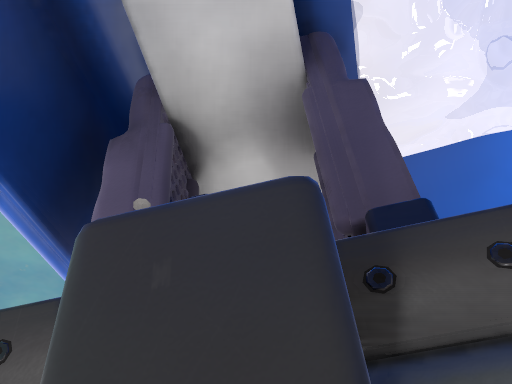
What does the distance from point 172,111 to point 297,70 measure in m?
0.04

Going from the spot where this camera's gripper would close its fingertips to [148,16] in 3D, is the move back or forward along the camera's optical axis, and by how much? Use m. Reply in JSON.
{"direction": "back", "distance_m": 0.037}

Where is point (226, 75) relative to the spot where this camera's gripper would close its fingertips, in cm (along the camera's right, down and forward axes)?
(-0.3, 0.2, -2.7)

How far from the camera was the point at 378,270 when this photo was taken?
0.07m

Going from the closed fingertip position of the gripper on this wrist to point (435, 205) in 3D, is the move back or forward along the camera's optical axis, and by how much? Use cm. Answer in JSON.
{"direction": "forward", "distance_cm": 6.0}

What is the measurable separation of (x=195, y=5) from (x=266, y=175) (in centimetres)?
5.5

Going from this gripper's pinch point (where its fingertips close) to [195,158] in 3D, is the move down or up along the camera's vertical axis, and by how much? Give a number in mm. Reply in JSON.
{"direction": "down", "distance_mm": 23}

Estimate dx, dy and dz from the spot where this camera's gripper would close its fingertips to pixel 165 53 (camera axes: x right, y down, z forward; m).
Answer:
(-0.019, -0.003, -0.031)

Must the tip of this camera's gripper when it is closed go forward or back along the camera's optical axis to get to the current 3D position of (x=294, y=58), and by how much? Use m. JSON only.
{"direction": "back", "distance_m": 0.029}

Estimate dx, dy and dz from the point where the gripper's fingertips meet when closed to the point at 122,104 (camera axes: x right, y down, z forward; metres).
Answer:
(-0.041, 0.003, 0.006)

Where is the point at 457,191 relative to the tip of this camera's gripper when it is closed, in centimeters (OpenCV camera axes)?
(9.4, 3.3, 5.4)

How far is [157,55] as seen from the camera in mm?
123

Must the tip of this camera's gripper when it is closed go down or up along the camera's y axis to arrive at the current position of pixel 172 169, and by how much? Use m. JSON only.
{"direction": "down", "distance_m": 0.027}

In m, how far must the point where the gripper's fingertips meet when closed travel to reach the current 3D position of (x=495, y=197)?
0.13

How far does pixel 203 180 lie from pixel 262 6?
0.06 metres

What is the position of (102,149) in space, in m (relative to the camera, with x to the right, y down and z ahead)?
(-0.049, -0.014, 0.152)

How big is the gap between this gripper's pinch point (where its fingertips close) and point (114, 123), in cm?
4.4

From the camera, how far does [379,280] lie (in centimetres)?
6.8

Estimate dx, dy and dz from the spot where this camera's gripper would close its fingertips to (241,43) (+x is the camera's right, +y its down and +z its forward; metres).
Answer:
(0.001, -0.005, -0.032)

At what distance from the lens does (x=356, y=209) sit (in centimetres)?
9.2
